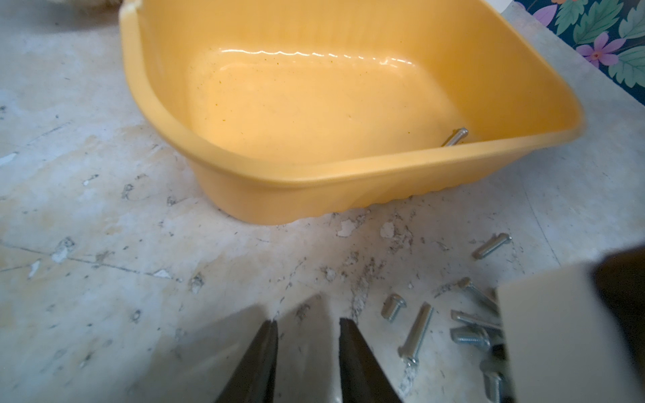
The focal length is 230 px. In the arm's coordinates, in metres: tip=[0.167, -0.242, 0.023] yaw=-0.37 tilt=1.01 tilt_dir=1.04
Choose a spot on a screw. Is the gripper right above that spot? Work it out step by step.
Screw: pixel (408, 350)
Spot straight below the gripper: (304, 330)
Error right in the image ≈ 0.056 m
Error up in the image ≈ -0.008 m
Image right, in the arm's axes = (cos(yaw), sin(yaw)) = (cos(-0.37), sin(-0.37)) = (0.932, -0.362)
Image up, in the arm's axes = (-sin(yaw), cos(yaw)) = (0.362, 0.932)
Move = error right × image right + error up × image up = 0.056 × (0.932, -0.362) + (-0.008) × (0.362, 0.932) = (0.049, -0.028) m
Target = tip + move = (0.167, -0.242) + (0.049, -0.028) = (0.216, -0.270) m
Length of the move = √(0.049² + (-0.028)²) = 0.056 m
Lined up (within 0.02 m)? 0.056 ≥ 0.02, so no
